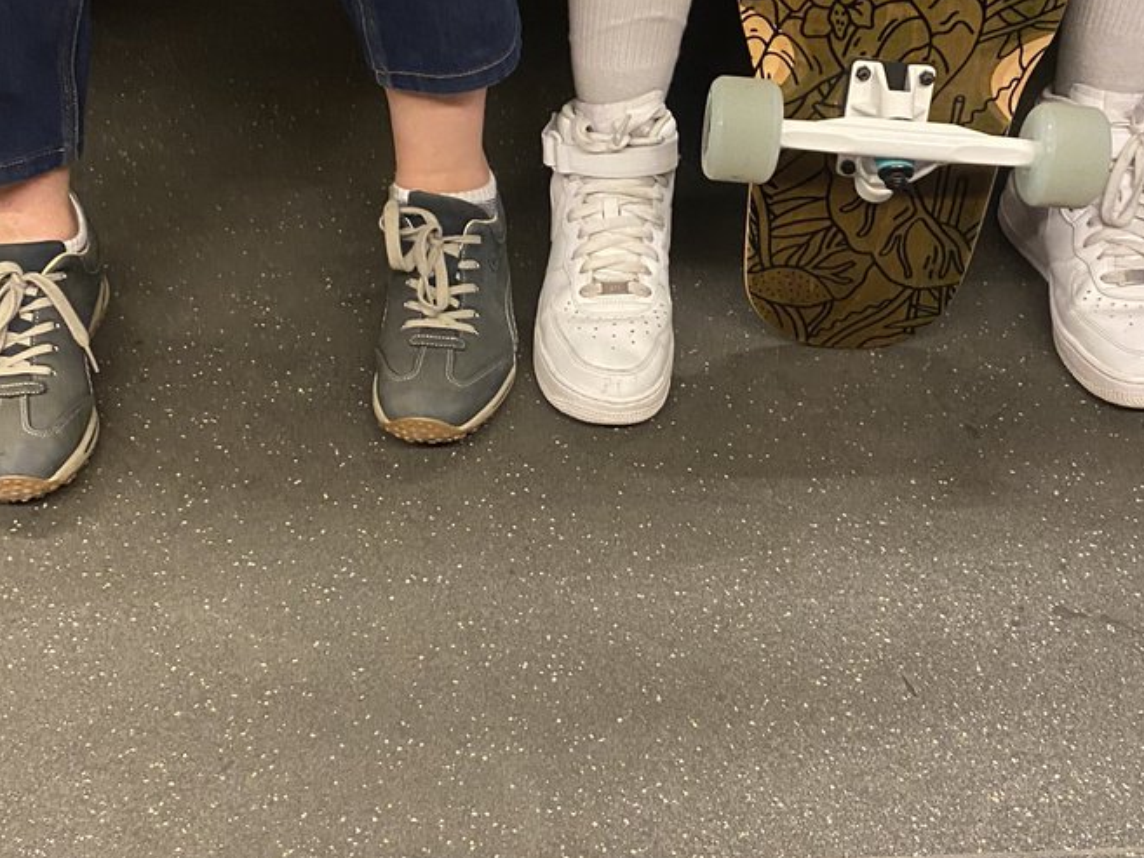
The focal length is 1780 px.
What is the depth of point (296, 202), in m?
1.363
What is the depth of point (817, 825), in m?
1.005
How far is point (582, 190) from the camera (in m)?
1.260
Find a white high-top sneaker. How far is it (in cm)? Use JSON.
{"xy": [606, 261], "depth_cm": 122.7}
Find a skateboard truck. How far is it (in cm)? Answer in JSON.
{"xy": [904, 140], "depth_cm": 111.9}
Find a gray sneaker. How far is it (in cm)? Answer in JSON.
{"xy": [26, 371], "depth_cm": 114.8}
